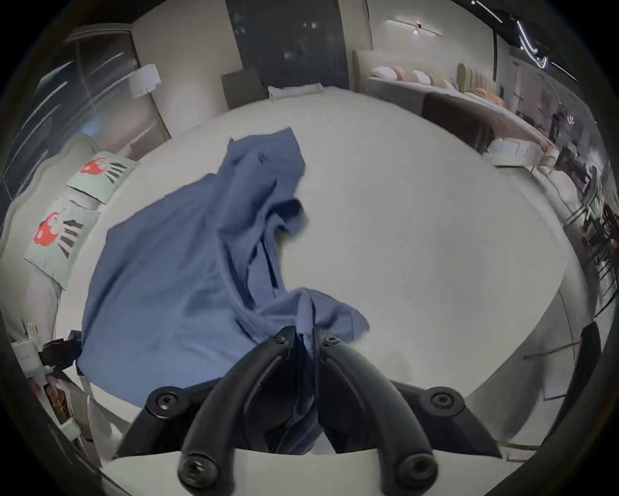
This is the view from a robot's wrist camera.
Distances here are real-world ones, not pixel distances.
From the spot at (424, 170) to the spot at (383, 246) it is 18.4 centimetres.
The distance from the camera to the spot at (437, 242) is 16.7 centimetres.
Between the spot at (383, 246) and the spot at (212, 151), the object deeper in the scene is the spot at (212, 151).
